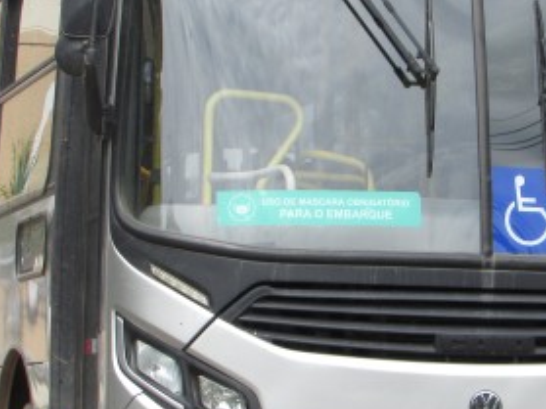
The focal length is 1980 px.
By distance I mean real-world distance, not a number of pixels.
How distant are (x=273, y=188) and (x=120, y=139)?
628 mm

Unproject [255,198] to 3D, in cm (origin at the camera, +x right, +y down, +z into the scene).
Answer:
(-6, -2, 722)

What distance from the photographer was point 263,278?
23.1 ft

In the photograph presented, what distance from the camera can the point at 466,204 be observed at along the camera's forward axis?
726 cm

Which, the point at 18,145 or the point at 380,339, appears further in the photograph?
the point at 18,145

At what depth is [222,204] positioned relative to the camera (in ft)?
23.7

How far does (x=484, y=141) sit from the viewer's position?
733 centimetres

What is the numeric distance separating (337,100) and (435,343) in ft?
3.23

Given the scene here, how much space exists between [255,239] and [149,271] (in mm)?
406

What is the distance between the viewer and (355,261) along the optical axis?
7070 millimetres

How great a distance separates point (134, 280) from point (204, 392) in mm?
506

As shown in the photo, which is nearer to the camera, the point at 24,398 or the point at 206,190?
the point at 206,190

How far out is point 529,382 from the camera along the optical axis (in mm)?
7077

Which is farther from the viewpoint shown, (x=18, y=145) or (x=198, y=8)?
(x=18, y=145)

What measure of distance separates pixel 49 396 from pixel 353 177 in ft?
5.49

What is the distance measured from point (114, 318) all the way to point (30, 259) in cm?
139

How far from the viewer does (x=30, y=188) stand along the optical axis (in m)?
8.80

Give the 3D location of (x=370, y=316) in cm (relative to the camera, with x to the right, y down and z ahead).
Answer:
(35, 40, 704)

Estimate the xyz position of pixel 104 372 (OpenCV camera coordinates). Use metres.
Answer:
(-0.63, 0.63, 7.39)

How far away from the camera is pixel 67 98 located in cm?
823

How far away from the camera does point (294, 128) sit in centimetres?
731
